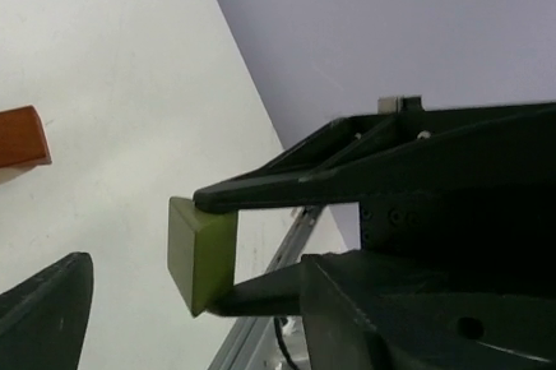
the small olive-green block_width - 26 mm
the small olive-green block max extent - 36 mm
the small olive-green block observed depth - 171 mm
